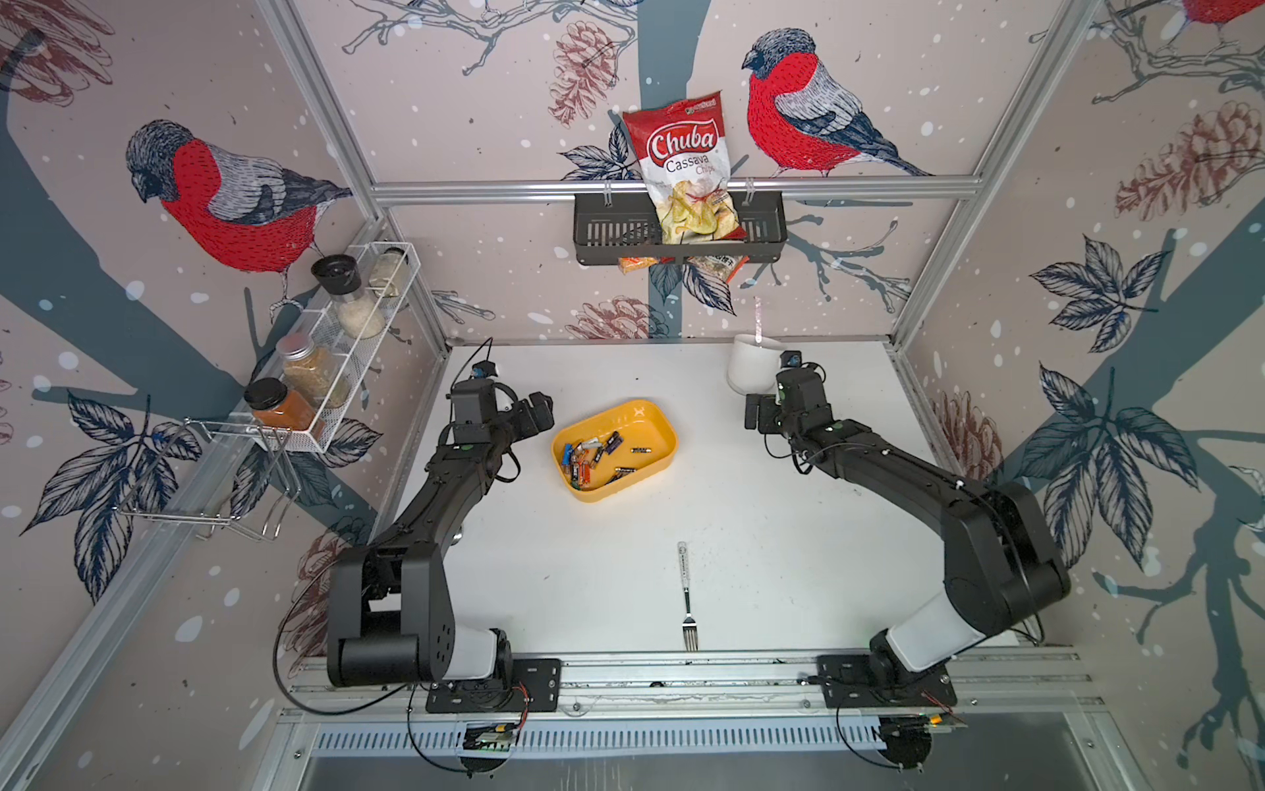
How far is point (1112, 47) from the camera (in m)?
0.690
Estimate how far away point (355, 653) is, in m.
0.433
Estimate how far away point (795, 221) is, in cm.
105.8
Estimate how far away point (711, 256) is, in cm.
91.4
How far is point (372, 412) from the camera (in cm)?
99.1
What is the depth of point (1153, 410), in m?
0.652
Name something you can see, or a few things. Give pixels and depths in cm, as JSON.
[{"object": "Chuba cassava chips bag", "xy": [681, 147], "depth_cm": 83.3}, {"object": "black lid spice jar", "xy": [360, 316], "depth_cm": 78.2}, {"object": "silver fork", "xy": [690, 629], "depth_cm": 80.1}, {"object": "orange spice jar", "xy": [271, 403], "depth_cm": 59.8}, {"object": "aluminium frame corner post", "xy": [368, 178], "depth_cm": 92.1}, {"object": "silver lid spice jar", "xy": [309, 368], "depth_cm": 65.1}]
